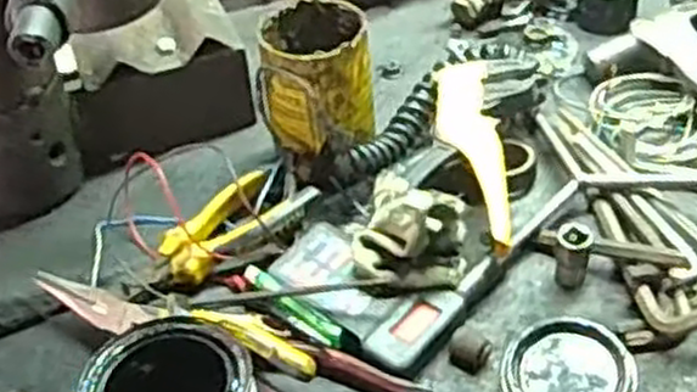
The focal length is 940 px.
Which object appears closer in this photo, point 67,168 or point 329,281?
point 329,281

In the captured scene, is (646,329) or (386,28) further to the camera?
(386,28)

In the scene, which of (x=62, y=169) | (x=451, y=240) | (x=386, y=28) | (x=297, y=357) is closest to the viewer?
(x=297, y=357)

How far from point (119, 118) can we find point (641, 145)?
0.400 m

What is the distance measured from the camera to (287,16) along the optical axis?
680mm

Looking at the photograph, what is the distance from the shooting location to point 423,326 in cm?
57.5

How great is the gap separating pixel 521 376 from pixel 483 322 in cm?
5.2

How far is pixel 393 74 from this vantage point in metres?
0.803

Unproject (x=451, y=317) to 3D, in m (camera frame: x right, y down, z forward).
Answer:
(0.064, 0.075, 0.578)

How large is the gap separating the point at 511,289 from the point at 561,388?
3.51 inches

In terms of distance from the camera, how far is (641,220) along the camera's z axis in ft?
2.085

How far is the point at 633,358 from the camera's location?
549mm

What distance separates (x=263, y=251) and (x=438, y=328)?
0.451 feet

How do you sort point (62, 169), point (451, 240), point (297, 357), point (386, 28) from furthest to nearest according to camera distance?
1. point (386, 28)
2. point (62, 169)
3. point (451, 240)
4. point (297, 357)

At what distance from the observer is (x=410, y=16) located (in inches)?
34.03

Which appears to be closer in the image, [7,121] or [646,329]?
[646,329]

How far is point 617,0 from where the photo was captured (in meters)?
0.817

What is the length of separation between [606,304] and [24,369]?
37.3 cm

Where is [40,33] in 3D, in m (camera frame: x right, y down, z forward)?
(-0.140, -0.074, 0.432)

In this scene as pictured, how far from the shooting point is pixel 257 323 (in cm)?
59.1

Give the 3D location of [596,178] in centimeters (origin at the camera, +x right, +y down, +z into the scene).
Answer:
(17.2, -1.2, 65.3)

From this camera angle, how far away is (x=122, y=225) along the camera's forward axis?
673 mm

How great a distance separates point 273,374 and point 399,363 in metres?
0.077
